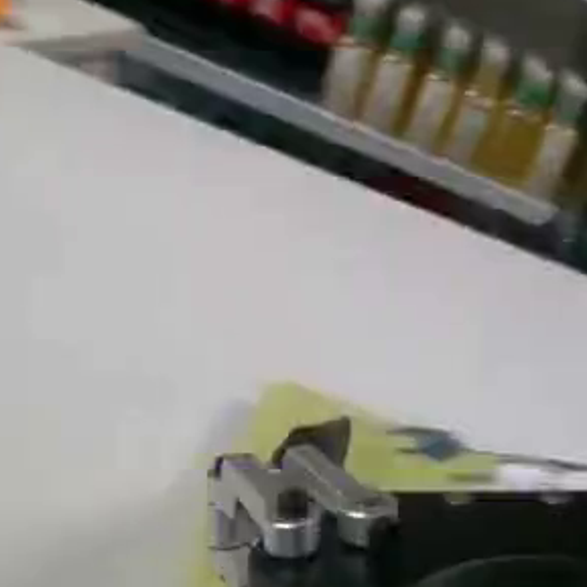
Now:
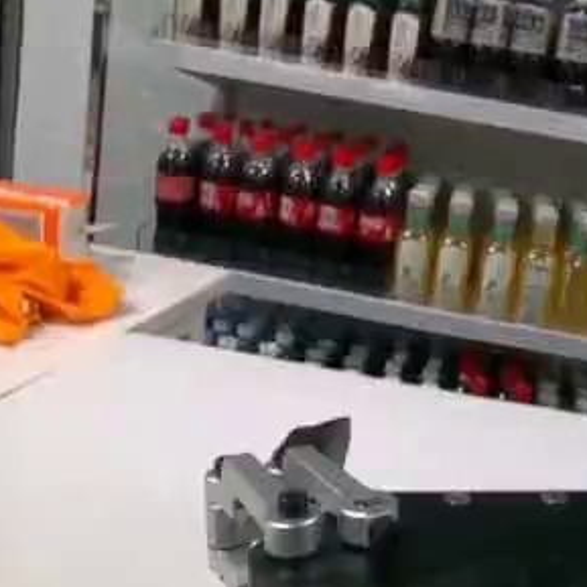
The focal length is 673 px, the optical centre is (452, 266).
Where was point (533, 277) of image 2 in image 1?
[469, 116]
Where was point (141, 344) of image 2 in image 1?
[26, 63]
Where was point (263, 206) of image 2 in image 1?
out of view
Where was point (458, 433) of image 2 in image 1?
[352, 219]
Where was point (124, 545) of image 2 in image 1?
out of view
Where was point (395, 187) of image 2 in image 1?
out of view
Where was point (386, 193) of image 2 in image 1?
out of view
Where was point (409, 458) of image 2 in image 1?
[294, 226]
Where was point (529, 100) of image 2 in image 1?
out of view
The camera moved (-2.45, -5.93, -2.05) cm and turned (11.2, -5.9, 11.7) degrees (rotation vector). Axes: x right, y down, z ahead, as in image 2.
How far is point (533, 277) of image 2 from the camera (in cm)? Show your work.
Same point in image 1: (469, 116)
Lens distortion: small
With the camera's turn undone = (469, 116) rotated by (-11.2, 5.9, -11.7) degrees = (520, 241)
Shift in y = 241 − 277 = -36 px
Pixels from centre = 241 − 266 = -25 px
Depth = (focal length × move down − pixels from centre × move ahead) ÷ shift = (673 × (-5.93) − (-25) × (-2.05)) ÷ (-36) = (-3990.89 − 51.25) ÷ (-36) = -4042.14 ÷ (-36) = 112.3 cm
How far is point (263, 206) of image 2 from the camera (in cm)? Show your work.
Same point in image 1: out of view, so can't triangulate
Estimated depth ≈ 113.1 cm
